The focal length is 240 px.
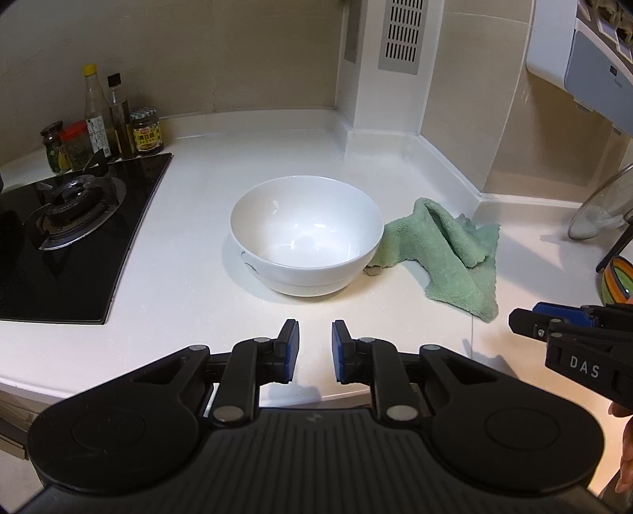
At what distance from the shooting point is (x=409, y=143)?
51.0 centimetres

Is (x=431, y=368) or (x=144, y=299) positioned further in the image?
(x=144, y=299)

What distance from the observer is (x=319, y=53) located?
43.5 cm

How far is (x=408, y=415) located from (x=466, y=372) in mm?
35

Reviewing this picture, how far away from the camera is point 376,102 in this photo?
0.437 meters

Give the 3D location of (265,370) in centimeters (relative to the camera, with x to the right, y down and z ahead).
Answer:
(-2.0, 4.5, 9.2)

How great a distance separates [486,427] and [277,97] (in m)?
0.671

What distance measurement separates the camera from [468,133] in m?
0.362

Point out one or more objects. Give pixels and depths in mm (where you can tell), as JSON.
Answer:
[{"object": "crumpled green cloth", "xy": [447, 253], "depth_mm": 267}, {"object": "black gas hob", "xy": [67, 237]}, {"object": "white vented column", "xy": [392, 67], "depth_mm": 374}, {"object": "white bowl", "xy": [307, 233], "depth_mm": 320}]

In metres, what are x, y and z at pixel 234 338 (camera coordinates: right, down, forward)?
(-0.081, 0.078, 0.228)

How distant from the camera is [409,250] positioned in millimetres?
294

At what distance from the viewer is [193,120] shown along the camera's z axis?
500mm

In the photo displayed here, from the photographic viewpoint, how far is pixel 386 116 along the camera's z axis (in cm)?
46.2

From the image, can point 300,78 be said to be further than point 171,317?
Yes

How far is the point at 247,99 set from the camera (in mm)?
498

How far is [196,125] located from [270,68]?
0.779 feet

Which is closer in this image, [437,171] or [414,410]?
[414,410]

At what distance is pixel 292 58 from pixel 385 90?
23.9 cm
